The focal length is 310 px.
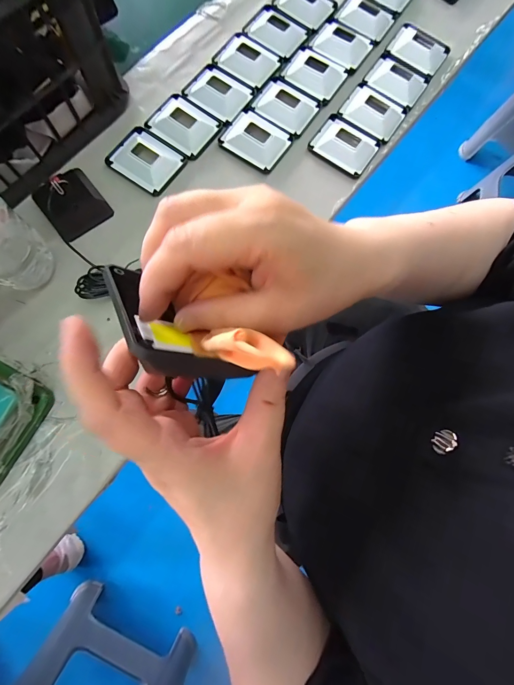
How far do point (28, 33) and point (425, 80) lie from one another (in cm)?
48.8

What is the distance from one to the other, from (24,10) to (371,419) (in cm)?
46.5

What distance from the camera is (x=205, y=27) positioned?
1.409 ft

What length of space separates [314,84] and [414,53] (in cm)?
15.9

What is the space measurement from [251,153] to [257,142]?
0.015 meters

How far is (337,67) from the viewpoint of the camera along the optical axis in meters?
0.423

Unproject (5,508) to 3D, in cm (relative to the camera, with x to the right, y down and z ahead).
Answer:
(-24.5, 16.2, 30.3)

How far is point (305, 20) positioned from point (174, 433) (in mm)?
601

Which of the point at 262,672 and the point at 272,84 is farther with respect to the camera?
the point at 272,84

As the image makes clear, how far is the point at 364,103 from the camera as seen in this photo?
410 mm

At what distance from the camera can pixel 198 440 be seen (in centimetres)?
15.1

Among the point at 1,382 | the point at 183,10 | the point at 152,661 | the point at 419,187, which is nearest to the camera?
the point at 1,382

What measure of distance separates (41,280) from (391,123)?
18.93 inches

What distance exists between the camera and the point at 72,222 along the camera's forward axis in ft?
1.161

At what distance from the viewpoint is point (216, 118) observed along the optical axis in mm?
405

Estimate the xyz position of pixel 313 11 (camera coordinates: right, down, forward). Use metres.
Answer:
(0.081, -0.475, 0.446)

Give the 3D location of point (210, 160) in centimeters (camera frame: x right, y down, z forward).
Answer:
(-5.9, -23.1, 39.5)

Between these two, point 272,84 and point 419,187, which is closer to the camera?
point 272,84

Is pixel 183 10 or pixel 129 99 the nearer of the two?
pixel 129 99

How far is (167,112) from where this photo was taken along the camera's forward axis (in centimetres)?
38.8

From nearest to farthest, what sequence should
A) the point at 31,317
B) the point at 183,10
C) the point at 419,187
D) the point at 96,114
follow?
the point at 31,317 → the point at 96,114 → the point at 183,10 → the point at 419,187

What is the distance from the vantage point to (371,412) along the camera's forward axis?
0.231 metres

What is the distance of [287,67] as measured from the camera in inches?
16.81
